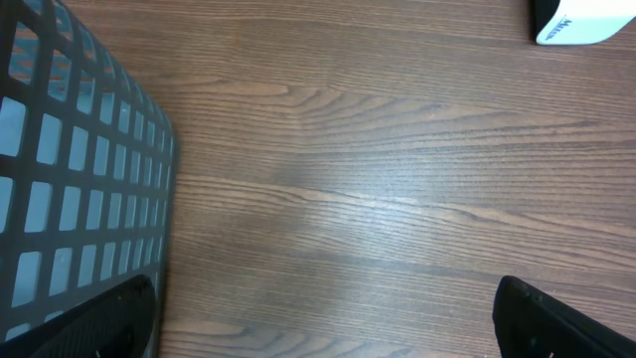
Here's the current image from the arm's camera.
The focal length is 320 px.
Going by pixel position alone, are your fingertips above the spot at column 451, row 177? no
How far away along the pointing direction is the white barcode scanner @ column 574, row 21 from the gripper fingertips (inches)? 12.8 in
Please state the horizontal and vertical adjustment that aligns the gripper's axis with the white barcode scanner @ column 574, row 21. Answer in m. 0.282 m right; 0.074 m up
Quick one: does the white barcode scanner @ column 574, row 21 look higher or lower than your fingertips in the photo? higher
